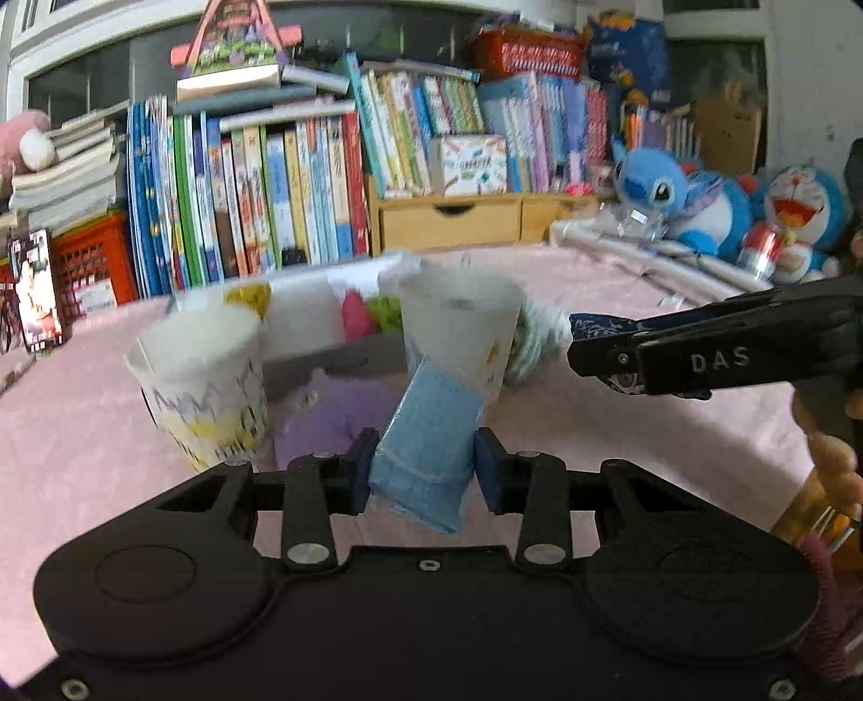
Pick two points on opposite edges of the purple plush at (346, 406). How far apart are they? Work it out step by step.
Physical size ≈ 6.1 cm
Edge pixels: (284, 423), (393, 394)
Apparent size = √((393 - 284)² + (423 - 394)²) = 113 px
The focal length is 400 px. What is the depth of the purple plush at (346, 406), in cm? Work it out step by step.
Distance from the camera = focal length × physical size / apparent size = 400 × 6.1 / 113 = 21.6 cm
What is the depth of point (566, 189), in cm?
67.4
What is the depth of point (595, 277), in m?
0.500
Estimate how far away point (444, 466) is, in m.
0.130
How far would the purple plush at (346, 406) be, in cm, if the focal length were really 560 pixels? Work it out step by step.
Distance from the camera = focal length × physical size / apparent size = 560 × 6.1 / 113 = 30.2 cm
